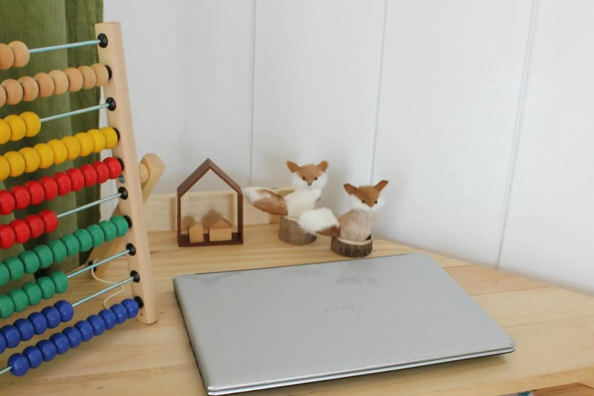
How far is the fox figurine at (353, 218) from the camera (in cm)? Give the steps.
Edge pixels: (297, 222), (388, 181)
Real span ≈ 15.0 cm
Span in pixels = √((388 - 297)² + (222 - 181)²) = 100 px
Focal length ≈ 710 px
Distance = focal length · real span / span in pixels = 710 · 15.0 / 100 = 106.5 cm
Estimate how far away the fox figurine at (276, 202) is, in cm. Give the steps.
Edge pixels: (255, 207), (328, 162)
Real span ≈ 13.6 cm
Span in pixels = √((328 - 255)² + (207 - 162)²) = 86 px
Distance = focal length · real span / span in pixels = 710 · 13.6 / 86 = 112.3 cm
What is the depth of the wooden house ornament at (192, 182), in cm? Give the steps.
Edge pixels: (208, 158), (208, 245)
Real span ≈ 13.5 cm
Span in pixels = 245 - 158 = 87 px
Distance = focal length · real span / span in pixels = 710 · 13.5 / 87 = 110.2 cm
